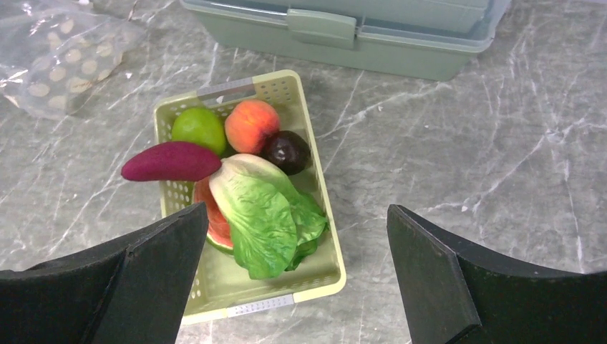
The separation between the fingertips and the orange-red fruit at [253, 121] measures 12 in.
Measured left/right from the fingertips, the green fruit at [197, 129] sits 6 in left.
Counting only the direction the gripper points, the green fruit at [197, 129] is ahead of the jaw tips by 9 in.
